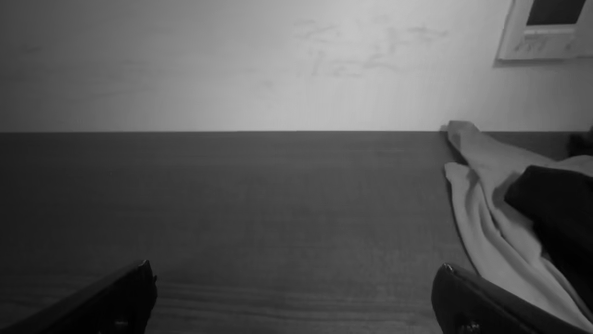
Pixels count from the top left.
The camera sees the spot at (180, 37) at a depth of 550 mm.
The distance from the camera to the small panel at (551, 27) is 484 mm.
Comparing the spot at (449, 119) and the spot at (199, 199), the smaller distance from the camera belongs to the spot at (199, 199).
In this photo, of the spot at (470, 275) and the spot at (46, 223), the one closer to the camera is the spot at (470, 275).
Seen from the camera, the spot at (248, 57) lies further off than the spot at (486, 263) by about 250 mm.
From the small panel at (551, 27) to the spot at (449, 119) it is 203 mm.
